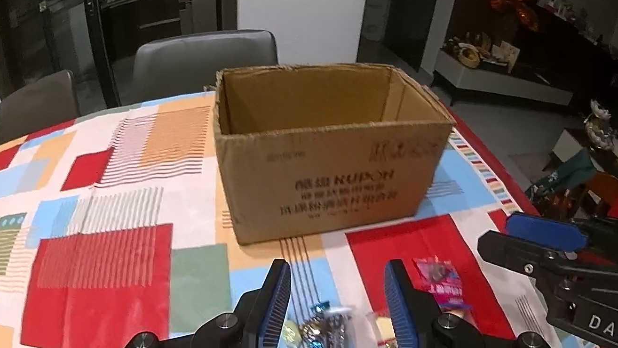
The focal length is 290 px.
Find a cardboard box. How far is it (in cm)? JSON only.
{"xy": [323, 148], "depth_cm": 24.8}
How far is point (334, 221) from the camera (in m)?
0.333
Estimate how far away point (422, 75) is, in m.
2.614
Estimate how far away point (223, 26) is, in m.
1.075
